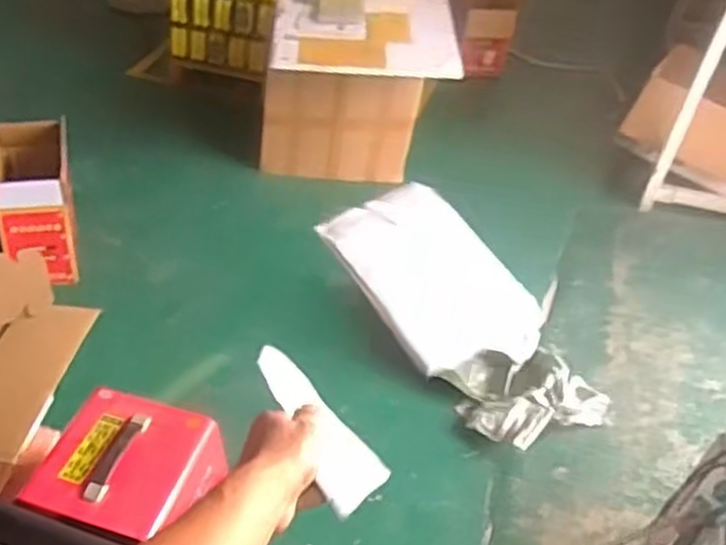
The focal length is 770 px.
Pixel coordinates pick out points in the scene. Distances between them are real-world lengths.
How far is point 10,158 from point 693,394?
2.157 meters

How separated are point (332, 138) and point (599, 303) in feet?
3.534

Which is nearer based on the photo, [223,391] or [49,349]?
[49,349]

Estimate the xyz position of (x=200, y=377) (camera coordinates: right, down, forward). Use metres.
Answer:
(-0.461, 0.295, 2.134)

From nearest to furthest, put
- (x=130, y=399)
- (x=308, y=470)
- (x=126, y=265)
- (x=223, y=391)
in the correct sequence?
(x=308, y=470) → (x=130, y=399) → (x=223, y=391) → (x=126, y=265)

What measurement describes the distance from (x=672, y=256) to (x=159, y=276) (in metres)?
1.661

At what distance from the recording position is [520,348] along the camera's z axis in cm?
222.1

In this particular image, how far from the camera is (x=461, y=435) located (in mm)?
2093

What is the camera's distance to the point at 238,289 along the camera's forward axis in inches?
96.39

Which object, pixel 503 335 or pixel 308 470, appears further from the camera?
pixel 503 335

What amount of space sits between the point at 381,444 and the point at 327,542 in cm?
34.0

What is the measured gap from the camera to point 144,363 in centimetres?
213.5

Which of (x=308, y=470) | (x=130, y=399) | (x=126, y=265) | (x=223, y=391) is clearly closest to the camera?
(x=308, y=470)

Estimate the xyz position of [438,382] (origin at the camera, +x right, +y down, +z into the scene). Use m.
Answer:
(0.200, 0.311, 2.191)

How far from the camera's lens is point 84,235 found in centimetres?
272.3

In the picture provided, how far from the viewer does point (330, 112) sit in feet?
9.390

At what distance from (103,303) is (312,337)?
677 mm

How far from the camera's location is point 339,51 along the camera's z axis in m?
2.695

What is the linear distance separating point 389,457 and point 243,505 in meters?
1.515

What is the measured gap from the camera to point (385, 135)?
9.617ft

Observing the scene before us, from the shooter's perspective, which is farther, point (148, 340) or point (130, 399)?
point (148, 340)

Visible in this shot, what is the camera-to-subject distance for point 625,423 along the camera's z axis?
7.026ft

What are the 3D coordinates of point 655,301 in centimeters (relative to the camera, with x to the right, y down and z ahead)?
(84.7, 10.8, 253.0)
